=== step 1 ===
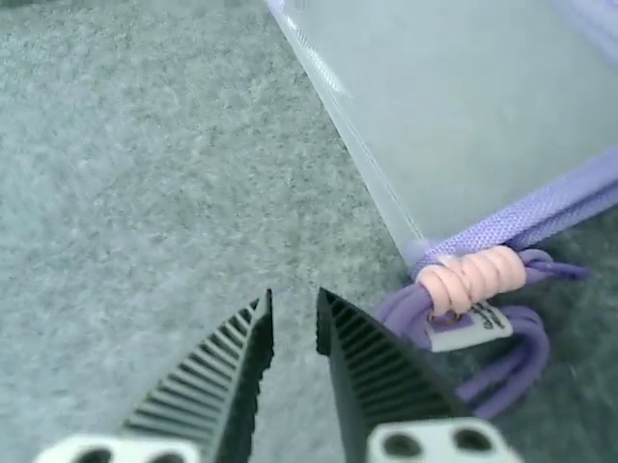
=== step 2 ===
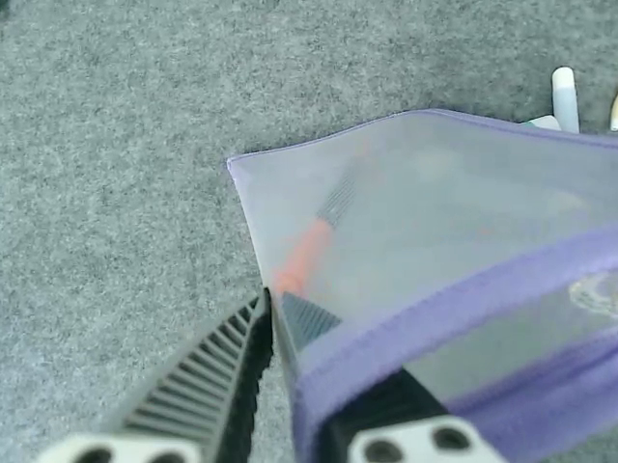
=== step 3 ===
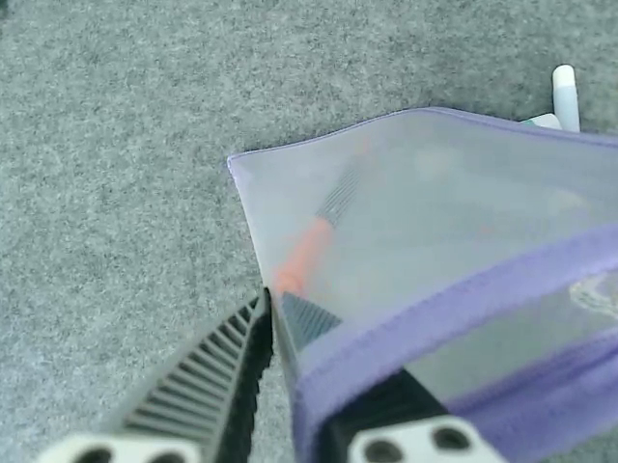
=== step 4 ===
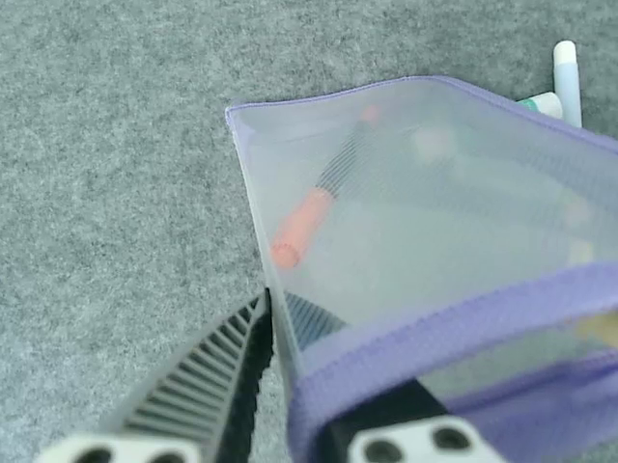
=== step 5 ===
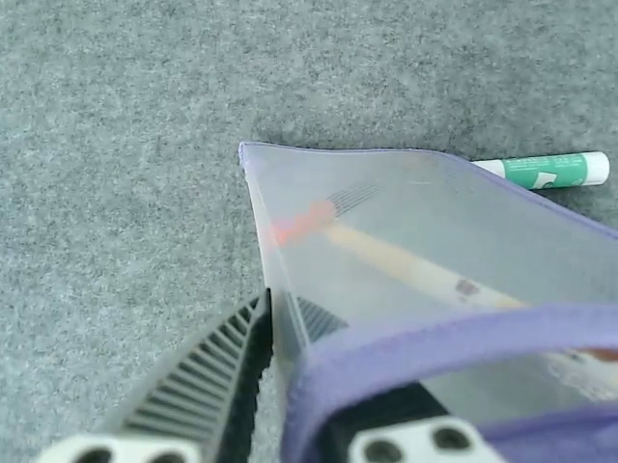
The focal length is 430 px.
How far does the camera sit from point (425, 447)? 7.0 centimetres
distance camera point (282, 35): 29.8 centimetres
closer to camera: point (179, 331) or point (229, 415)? Point (229, 415)
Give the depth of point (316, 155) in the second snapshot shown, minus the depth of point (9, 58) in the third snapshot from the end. -4.9 centimetres
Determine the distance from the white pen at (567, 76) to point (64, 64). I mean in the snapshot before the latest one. 31.1 centimetres
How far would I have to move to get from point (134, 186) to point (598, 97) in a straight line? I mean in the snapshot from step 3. 29.7 centimetres
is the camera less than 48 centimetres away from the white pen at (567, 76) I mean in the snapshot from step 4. Yes
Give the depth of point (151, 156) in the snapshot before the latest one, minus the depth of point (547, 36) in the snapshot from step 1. 7.6 centimetres
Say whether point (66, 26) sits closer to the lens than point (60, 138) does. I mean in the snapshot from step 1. No
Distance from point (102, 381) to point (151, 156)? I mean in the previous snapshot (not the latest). 14.2 centimetres
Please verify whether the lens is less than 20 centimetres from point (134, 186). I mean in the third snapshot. No
